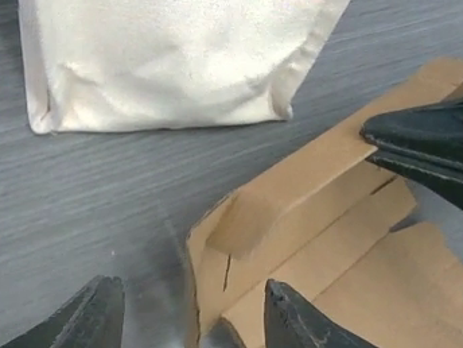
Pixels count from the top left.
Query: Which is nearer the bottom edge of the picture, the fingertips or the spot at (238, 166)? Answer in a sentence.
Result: The fingertips are closer to the bottom edge than the spot at (238, 166).
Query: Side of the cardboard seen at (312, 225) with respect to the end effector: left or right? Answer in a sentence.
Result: In the photo, the cardboard seen at (312, 225) is found to the right of the gripper.
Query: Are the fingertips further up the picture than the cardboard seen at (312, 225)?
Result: No.
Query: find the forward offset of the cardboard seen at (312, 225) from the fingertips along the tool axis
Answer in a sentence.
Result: Only counting the approach direction, the cardboard seen at (312, 225) is forward of the fingertip plane by 105mm.
